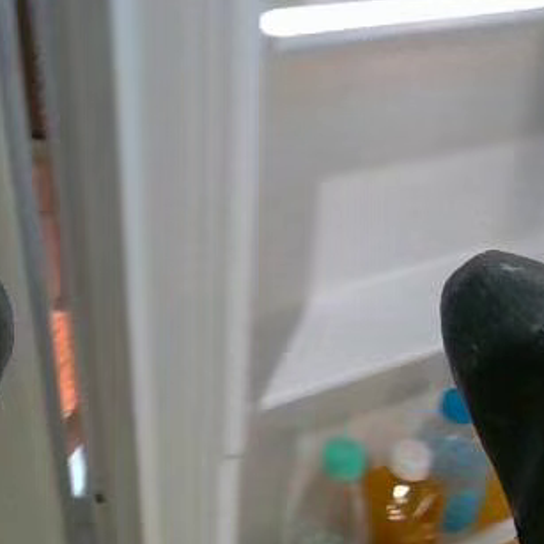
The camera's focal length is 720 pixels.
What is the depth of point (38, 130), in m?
0.35
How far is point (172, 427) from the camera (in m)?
0.40
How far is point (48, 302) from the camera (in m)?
0.41
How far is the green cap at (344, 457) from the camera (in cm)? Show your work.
Real span ≈ 3.1 cm
Edge pixels: (344, 436), (344, 481)
Span in the image = 481 − 436 = 45 px
Distance from the camera = focal length × real span ÷ span in the image = 720 × 3.1 ÷ 45 = 49.6 cm
